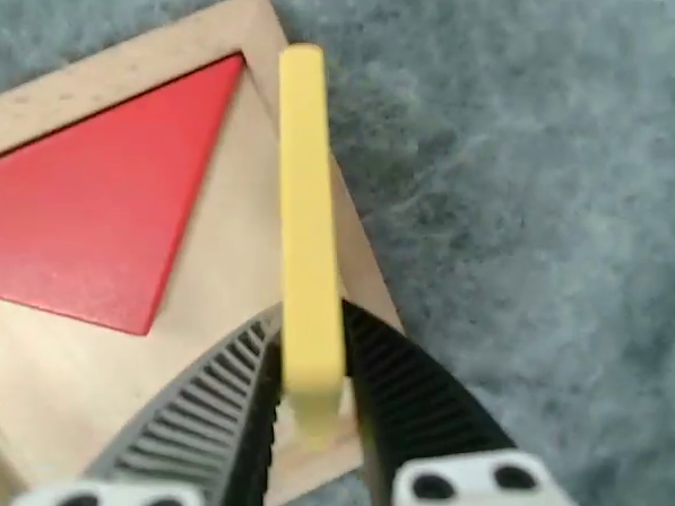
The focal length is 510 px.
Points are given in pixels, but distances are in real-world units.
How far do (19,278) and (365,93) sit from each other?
0.093 meters

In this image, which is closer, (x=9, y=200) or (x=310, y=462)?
(x=9, y=200)

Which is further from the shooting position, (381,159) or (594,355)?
(594,355)

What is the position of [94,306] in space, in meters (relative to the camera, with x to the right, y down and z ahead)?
(-0.057, 0.013, 0.121)

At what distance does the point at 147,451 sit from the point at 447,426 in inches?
1.90

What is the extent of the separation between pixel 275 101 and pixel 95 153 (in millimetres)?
41

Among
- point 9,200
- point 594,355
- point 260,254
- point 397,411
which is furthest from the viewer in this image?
point 594,355

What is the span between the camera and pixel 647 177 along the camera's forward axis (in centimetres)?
15.4

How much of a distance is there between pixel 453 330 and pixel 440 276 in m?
0.018

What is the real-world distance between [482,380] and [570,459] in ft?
0.160

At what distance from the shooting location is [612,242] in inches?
6.17

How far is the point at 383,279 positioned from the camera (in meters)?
0.145

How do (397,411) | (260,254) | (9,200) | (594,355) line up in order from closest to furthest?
(397,411) < (9,200) < (260,254) < (594,355)

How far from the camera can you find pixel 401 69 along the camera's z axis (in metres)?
0.131

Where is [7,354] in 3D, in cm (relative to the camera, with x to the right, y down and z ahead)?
(-8.1, 2.5, 12.7)

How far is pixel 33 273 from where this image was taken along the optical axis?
11.7 cm

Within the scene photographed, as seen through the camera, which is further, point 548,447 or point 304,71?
point 548,447

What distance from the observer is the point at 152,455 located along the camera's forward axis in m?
0.080

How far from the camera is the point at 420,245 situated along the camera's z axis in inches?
5.68

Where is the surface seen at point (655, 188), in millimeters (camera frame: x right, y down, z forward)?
(97, -20, 155)

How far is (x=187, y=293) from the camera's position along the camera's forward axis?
13.3 centimetres

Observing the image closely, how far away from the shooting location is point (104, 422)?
0.137 metres
